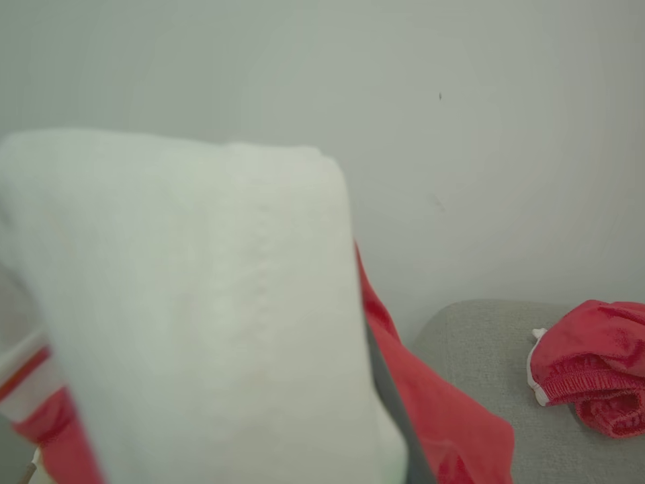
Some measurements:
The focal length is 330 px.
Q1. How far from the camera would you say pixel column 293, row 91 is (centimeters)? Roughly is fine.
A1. 55 cm or so.

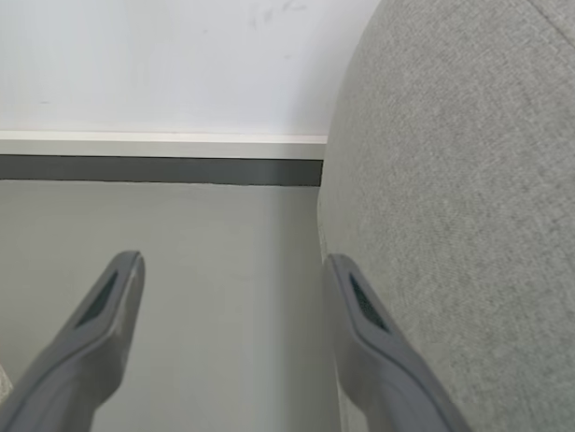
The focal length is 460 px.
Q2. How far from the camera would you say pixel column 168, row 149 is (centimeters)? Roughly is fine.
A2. 51 cm or so.

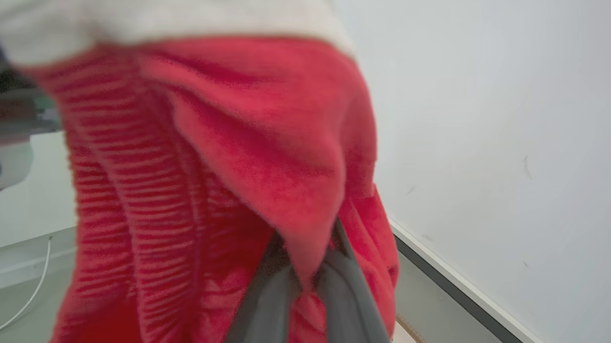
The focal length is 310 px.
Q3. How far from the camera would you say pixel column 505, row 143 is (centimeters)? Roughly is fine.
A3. 55 cm or so.

